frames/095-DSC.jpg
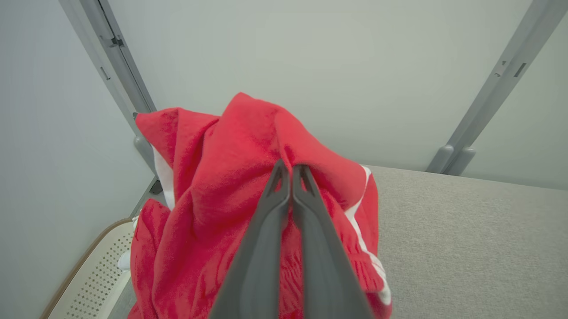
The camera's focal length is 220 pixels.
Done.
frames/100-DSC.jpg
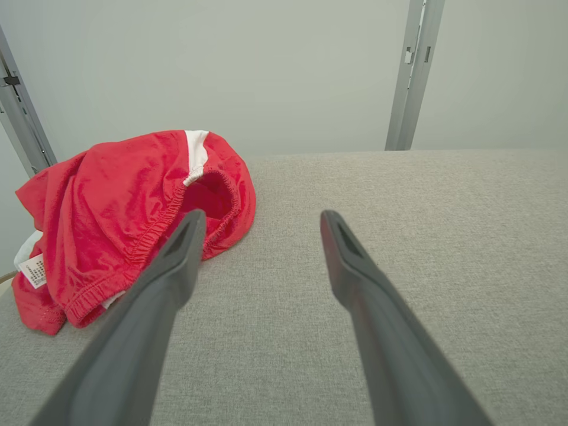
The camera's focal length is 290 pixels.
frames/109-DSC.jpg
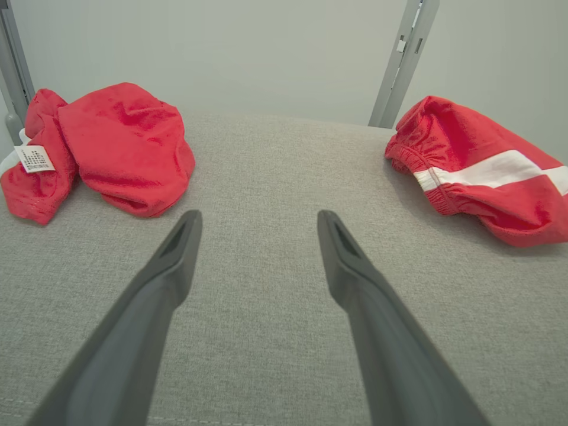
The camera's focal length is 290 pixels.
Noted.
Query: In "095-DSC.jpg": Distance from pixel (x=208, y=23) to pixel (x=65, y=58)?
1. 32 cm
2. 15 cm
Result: 1. 32 cm
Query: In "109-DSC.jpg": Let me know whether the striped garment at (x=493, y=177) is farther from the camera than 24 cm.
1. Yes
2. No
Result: 1. Yes
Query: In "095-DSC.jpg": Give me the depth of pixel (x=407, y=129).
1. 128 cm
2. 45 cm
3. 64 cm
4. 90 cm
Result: 3. 64 cm
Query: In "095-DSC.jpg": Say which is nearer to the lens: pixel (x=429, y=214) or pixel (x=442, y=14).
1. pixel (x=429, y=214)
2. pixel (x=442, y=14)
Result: 1. pixel (x=429, y=214)
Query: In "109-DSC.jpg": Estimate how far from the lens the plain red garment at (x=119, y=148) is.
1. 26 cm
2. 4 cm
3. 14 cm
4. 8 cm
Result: 1. 26 cm
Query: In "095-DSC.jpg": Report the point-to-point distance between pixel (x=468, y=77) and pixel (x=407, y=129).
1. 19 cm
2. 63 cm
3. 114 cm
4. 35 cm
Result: 1. 19 cm
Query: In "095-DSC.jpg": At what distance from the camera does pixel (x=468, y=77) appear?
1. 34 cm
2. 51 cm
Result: 2. 51 cm
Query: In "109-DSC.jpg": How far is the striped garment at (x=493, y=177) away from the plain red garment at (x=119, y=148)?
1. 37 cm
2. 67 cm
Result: 1. 37 cm
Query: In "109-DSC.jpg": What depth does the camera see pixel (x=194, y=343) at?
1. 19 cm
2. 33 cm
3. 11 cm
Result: 1. 19 cm
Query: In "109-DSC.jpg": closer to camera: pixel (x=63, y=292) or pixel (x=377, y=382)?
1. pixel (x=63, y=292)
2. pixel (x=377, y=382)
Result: 2. pixel (x=377, y=382)
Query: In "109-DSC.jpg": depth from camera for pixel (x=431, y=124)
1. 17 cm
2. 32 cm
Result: 2. 32 cm
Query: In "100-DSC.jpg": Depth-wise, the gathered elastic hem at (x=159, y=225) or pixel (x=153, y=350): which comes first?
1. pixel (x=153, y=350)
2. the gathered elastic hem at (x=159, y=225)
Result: 1. pixel (x=153, y=350)
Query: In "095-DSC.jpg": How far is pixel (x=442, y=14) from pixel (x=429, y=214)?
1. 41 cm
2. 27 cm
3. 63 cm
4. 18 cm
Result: 1. 41 cm
